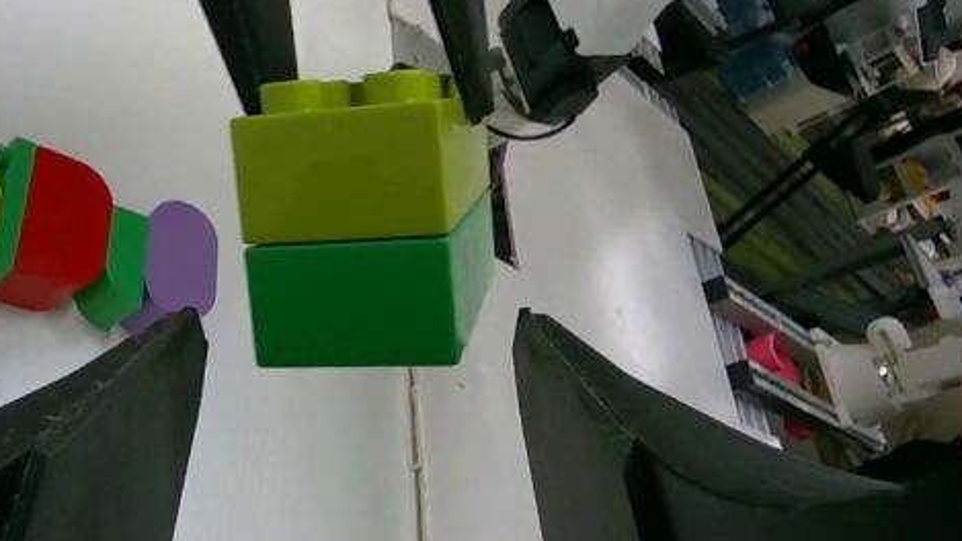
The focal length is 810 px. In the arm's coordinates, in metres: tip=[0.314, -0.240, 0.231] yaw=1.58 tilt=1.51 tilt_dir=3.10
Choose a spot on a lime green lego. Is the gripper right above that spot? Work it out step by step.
Lime green lego: at (380, 158)
Where the gripper would land: (354, 332)
Gap right in the picture ~ -0.026 m (measured in the arm's xy plane; from this camera angle, the point appears right of the landing spot)
Gap up in the picture ~ 0.002 m
Picture right, in the arm's axes = (cos(yaw), sin(yaw)) = (cos(1.58), sin(1.58)) = (-0.009, 1.000)
Picture up, in the arm's axes = (-sin(yaw), cos(yaw)) = (-1.000, -0.009)
Move = gap right * picture right + gap up * picture up = -0.026 * (-0.009, 1.000) + 0.002 * (-1.000, -0.009) = (-0.002, -0.026) m
New position = tip + move = (0.314, -0.240) + (-0.002, -0.026) = (0.312, -0.266) m
Length of the move = sqrt((-0.002)**2 + (-0.026)**2) = 0.026 m
Lined up (within 0.02 m)? 0.026 >= 0.02, so no
